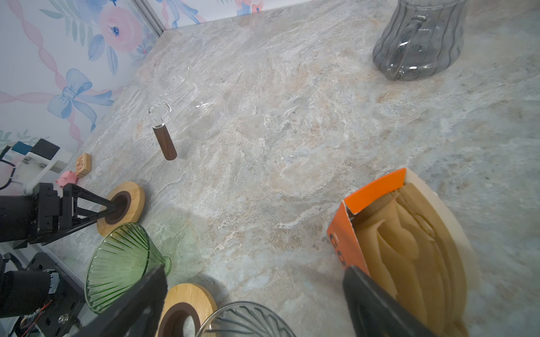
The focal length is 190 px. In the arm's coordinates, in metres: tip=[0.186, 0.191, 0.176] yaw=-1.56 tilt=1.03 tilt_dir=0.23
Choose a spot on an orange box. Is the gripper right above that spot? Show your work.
Orange box: pixel (405, 174)
Going straight down, the gripper lands at: (299, 281)
Gap right in the image: about 0.102 m
Gap up in the image: about 0.063 m
Image right, in the arm's axes = (cos(yaw), sin(yaw)) = (cos(-1.56), sin(-1.56)) = (0.011, -1.000)
Image up, in the arm's axes = (-sin(yaw), cos(yaw)) = (1.000, 0.011)
Move = gap right * image right + gap up * image up = 0.102 * (0.011, -1.000) + 0.063 * (1.000, 0.011) = (0.064, -0.101) m
Target = tip + move = (0.186, 0.191) + (0.064, -0.101) = (0.250, 0.090) m
Length of the move = sqrt(0.064^2 + (-0.101)^2) = 0.120 m
Lined up (within 0.02 m)? 0.120 >= 0.02, so no
